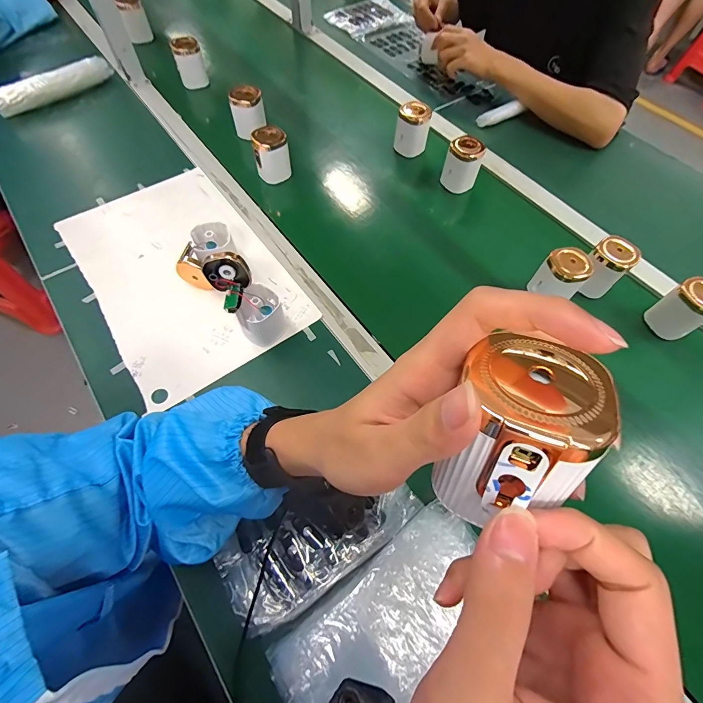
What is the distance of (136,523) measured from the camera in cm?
30.5

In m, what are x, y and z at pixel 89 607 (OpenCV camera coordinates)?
(-0.191, 0.186, 0.269)

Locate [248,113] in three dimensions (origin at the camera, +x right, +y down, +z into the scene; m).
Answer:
(-0.192, -0.445, 0.690)

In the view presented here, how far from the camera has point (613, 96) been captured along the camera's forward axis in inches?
27.94

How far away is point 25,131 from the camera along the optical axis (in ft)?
2.424

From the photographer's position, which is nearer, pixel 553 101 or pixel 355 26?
pixel 553 101

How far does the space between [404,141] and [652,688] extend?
2.518 ft

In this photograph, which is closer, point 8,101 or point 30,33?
point 8,101

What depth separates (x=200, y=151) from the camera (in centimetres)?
91.4

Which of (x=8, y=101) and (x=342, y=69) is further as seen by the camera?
(x=342, y=69)

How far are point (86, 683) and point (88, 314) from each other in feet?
1.856

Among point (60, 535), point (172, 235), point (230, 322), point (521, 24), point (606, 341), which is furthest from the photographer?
point (521, 24)

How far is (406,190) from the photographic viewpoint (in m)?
0.745

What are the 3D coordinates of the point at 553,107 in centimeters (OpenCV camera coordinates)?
(40.0, -48.4, 73.4)

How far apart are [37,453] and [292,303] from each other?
33.8 centimetres

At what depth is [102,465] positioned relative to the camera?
300 millimetres

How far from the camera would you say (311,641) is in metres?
0.337

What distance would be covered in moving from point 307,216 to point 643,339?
0.830m

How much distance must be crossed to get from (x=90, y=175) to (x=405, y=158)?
0.677m

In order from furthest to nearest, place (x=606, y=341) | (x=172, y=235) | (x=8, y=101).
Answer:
1. (x=8, y=101)
2. (x=172, y=235)
3. (x=606, y=341)

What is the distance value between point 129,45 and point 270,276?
66.9cm

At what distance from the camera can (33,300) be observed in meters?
1.445

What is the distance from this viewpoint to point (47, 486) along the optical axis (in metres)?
0.254
